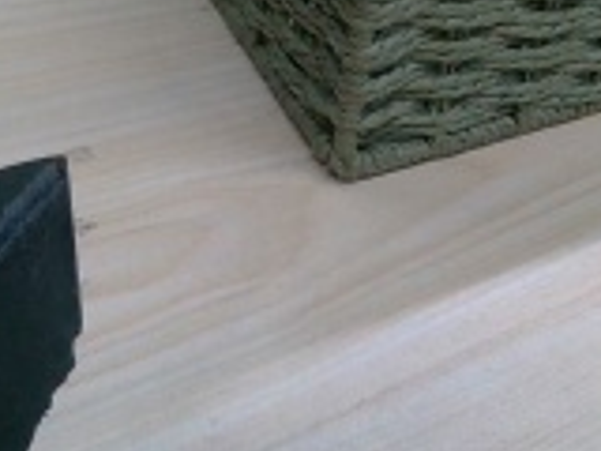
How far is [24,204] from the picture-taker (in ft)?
0.291

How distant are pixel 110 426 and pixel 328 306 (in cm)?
5.8

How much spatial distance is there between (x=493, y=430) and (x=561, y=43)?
11.2 cm

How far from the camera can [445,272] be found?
21.3 centimetres

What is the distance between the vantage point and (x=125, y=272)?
0.680 feet

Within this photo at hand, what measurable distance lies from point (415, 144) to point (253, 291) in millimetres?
64

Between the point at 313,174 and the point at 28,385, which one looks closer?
the point at 28,385

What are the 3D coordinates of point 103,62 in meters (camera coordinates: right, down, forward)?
(-0.063, -0.053, 0.261)

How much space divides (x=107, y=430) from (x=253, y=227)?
0.213 ft

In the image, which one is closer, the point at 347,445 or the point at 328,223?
the point at 347,445

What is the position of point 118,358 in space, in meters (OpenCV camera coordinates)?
(-0.041, 0.030, 0.191)

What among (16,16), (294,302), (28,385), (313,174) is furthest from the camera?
(16,16)

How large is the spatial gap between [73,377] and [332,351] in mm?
59

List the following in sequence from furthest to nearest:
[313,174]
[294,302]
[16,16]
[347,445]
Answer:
[16,16], [313,174], [294,302], [347,445]

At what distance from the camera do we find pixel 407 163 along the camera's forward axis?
0.768 feet

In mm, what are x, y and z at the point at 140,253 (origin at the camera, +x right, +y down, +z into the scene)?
(-41, 7, 211)

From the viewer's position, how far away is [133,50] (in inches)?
10.46

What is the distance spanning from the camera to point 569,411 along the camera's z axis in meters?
0.188

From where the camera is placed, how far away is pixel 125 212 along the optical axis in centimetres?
22.0

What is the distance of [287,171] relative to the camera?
0.767 ft

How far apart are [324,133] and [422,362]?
0.070 metres

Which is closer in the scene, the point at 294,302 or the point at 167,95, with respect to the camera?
the point at 294,302

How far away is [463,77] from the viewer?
22.1cm
